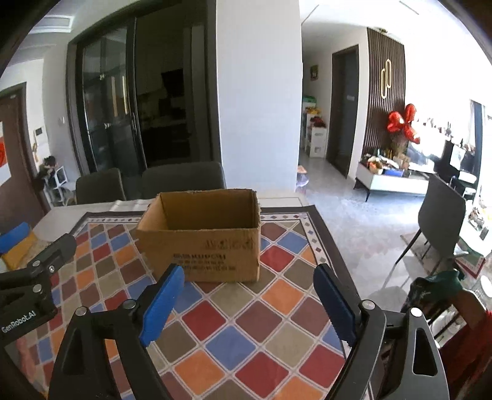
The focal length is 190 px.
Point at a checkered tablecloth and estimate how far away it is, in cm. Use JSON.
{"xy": [246, 323], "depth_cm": 31.0}
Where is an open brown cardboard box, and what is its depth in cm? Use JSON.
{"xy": [203, 243], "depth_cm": 31.8}
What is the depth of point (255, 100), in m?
1.154
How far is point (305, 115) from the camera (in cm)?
336.8
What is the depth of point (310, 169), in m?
2.896
